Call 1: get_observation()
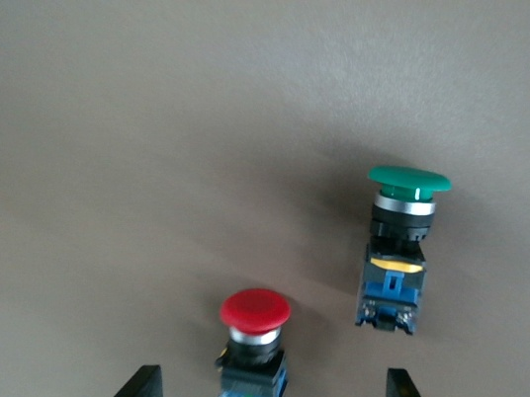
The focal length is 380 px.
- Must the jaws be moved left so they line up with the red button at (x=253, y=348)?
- Yes.
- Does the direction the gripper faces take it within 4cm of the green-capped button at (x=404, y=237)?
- No.
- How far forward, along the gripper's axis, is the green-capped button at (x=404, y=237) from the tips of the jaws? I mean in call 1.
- About 2.1cm.
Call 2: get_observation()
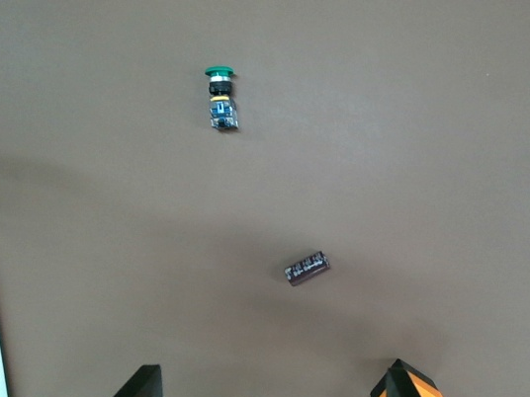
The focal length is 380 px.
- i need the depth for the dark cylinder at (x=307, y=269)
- About 55.4cm.
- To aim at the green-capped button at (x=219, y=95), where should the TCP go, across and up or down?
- Left: 9.8cm and up: 21.0cm.
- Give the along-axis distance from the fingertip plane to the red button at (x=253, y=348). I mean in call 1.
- About 4.5cm.
